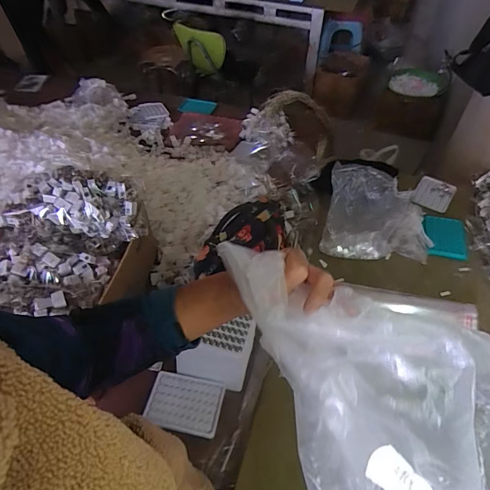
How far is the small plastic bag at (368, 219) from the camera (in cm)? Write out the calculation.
Edges: (319, 243), (432, 243)
Physical size ~ 25.1 cm
Size in the image = 432 - 319 = 113 px
Focal length ~ 380 px
Depth = focal length * physical size / size in the image = 380 * 25.1 / 113 = 84.4 cm
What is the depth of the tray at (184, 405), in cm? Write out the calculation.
Edges: (148, 397), (220, 414)
Physical size ~ 13.3 cm
Size in the image = sqrt((220 - 148)**2 + (414 - 397)**2) = 74 px
Depth = focal length * physical size / size in the image = 380 * 13.3 / 74 = 68.3 cm
